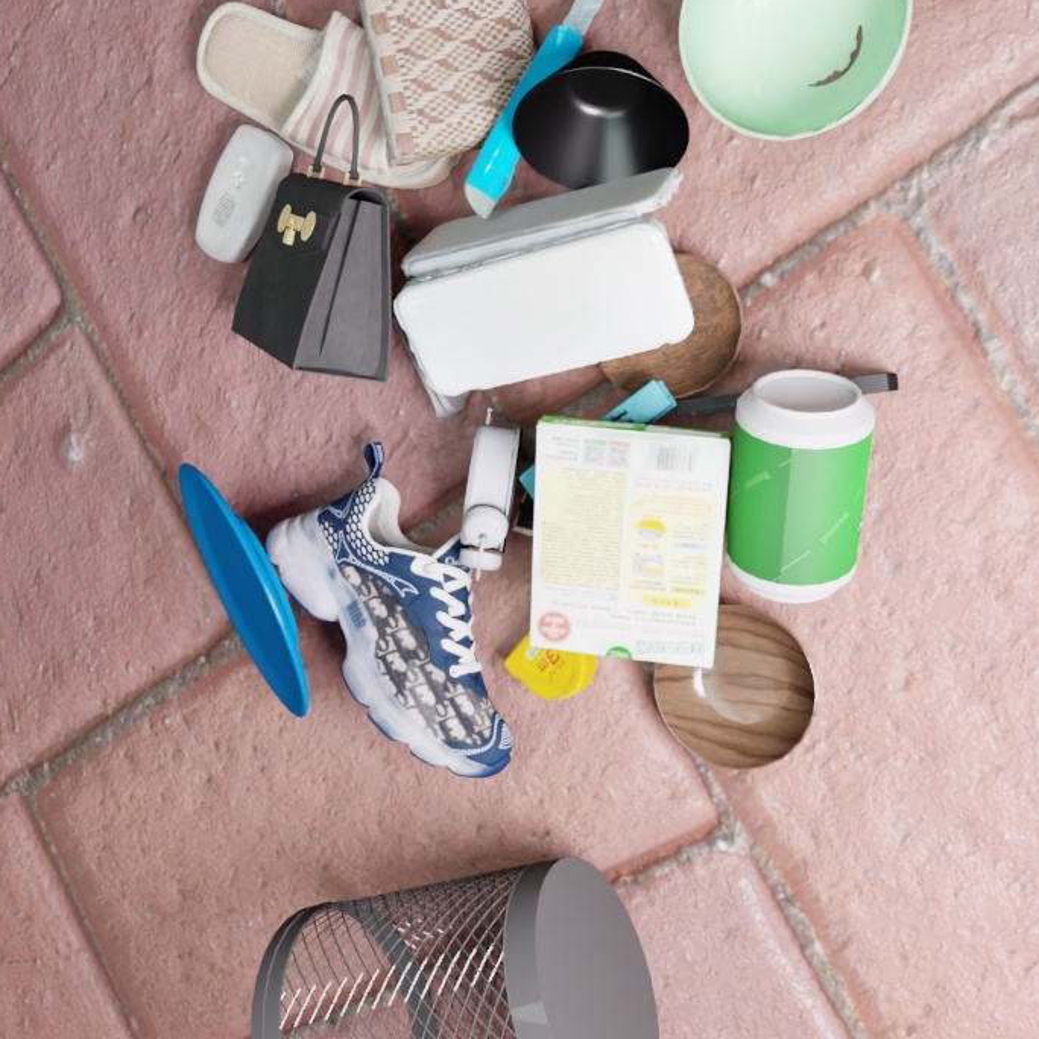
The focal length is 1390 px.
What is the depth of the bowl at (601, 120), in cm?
98.5
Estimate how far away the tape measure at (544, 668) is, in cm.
106.7
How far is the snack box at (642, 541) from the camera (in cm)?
96.7
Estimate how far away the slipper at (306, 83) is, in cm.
110.4
